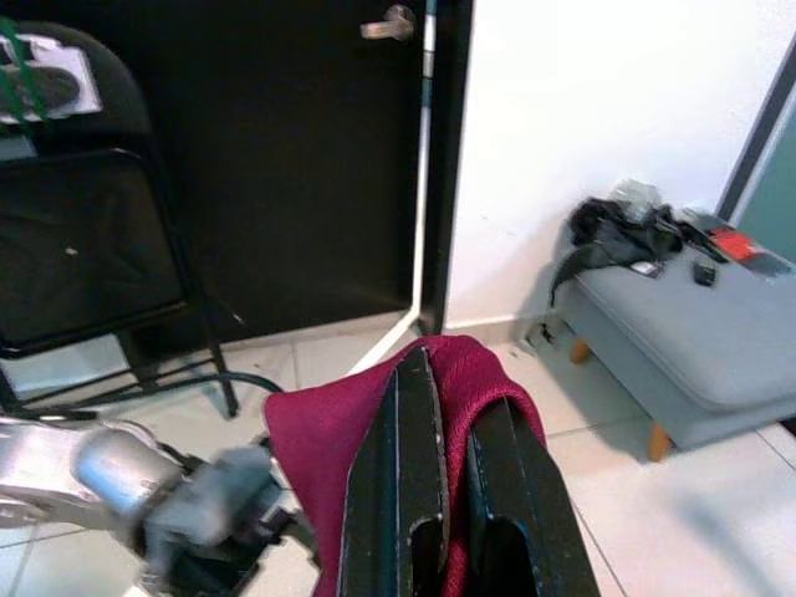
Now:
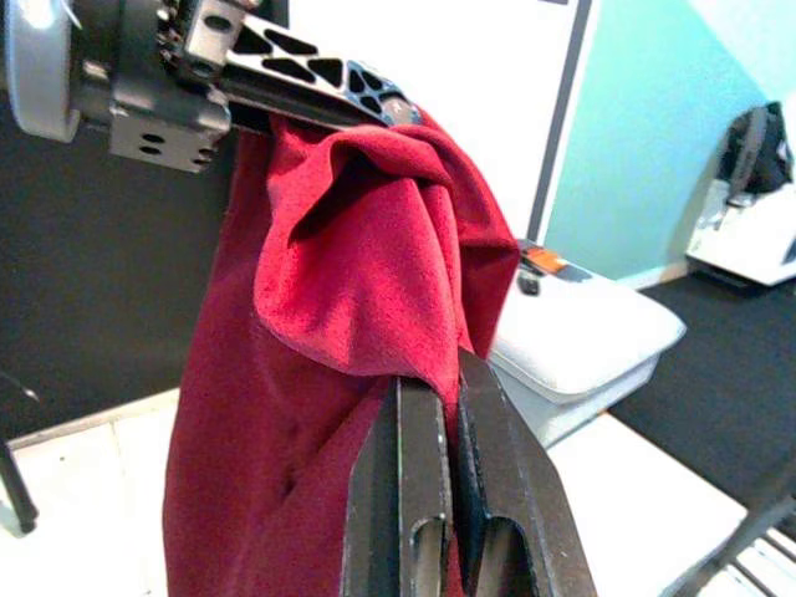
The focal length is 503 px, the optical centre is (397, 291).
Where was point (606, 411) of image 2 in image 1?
[777, 423]
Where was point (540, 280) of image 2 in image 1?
[721, 269]
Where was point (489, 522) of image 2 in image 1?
on the gripper
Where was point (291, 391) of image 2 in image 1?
hidden
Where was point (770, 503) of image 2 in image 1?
out of view
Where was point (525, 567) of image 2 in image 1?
on the gripper
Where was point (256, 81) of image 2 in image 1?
moved
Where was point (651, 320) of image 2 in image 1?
out of view
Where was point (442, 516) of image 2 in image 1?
on the gripper
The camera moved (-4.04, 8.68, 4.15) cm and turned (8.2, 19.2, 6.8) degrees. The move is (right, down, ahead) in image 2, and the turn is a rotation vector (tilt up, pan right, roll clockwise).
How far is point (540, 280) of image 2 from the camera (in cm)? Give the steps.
Match in image 1: (721, 269)
Lens distortion: small
With the camera's turn undone = (721, 269) rotated by (-8.2, -19.2, -6.8) degrees = (519, 316)
Parallax in y = 316 − 280 = 36 px
Pixels from centre = 316 − 291 = 25 px
Depth = (focal length × move down − pixels from centre × move ahead) ÷ parallax = (503 × 8.68 − 25 × 4.15) ÷ 36 = (4366.04 − 103.75) ÷ 36 = 4262.29 ÷ 36 = 118.4 cm
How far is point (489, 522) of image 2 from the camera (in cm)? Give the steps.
Match in image 1: it moves with the camera, so can't triangulate
Depth ≈ 6.4 cm
